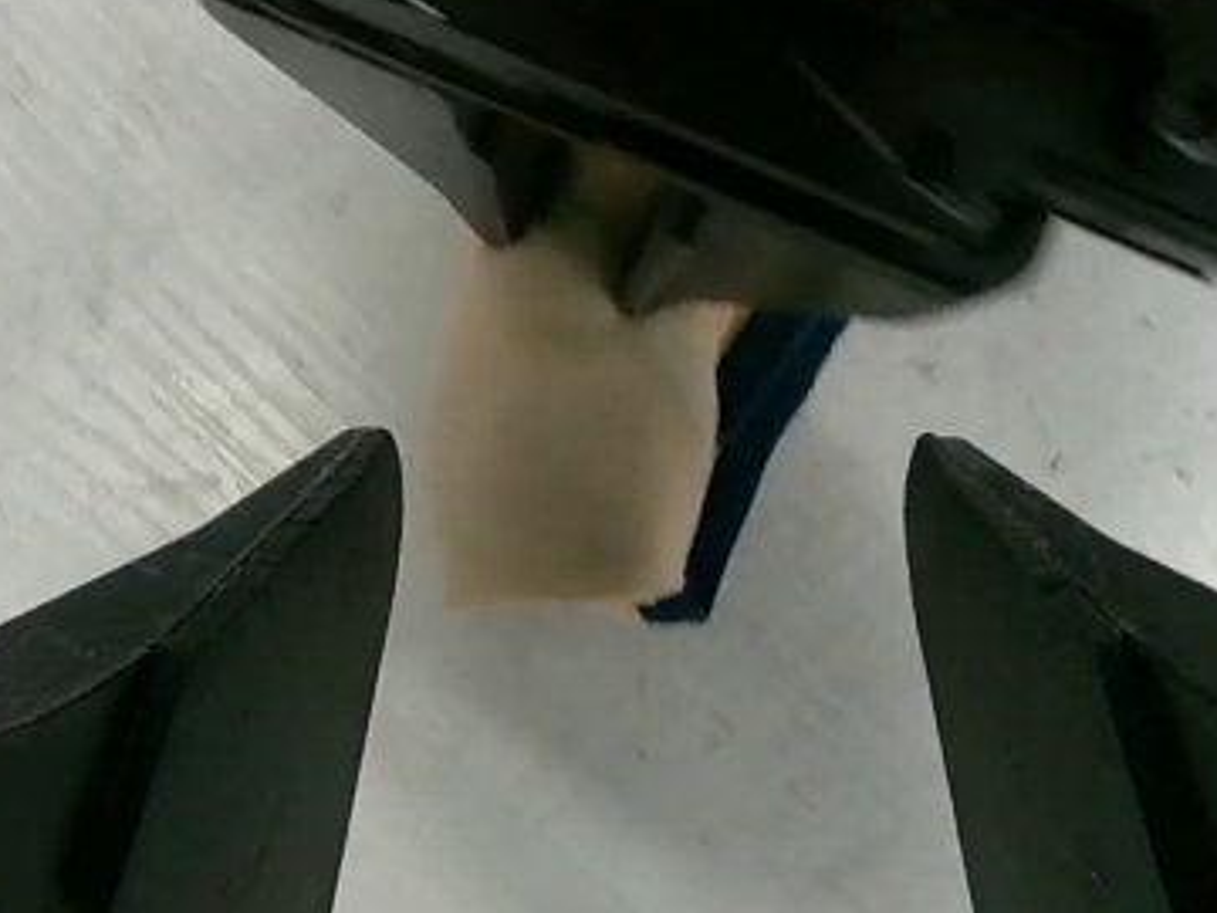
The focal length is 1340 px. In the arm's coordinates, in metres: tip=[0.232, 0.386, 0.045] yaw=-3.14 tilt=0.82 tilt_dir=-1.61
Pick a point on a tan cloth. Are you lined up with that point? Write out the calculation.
Tan cloth: pixel (573, 437)
Spot straight below the gripper: (622, 419)
Error right in the image ≈ -0.006 m
Error up in the image ≈ -0.003 m
Image right, in the arm's axes = (cos(yaw), sin(yaw)) = (cos(-3.14), sin(-3.14)) = (-1.000, -0.002)
Image up, in the arm's axes = (-sin(yaw), cos(yaw)) = (0.002, -1.000)
Move = error right · image right + error up · image up = -0.006 · (-1.000, -0.002) + (-0.003) · (0.002, -1.000) = (0.006, 0.003) m
New position = tip + move = (0.232, 0.386) + (0.006, 0.003) = (0.238, 0.389) m
Length of the move = √(0.006² + 0.003²) = 0.007 m
Lined up (within 0.02 m)? 0.007 < 0.02, so yes
